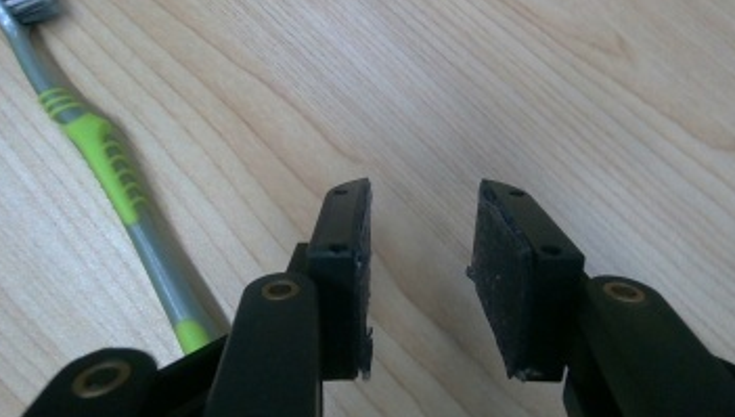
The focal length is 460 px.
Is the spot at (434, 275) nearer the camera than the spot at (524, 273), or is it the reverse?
The spot at (524, 273)
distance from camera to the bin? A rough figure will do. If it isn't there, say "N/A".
N/A
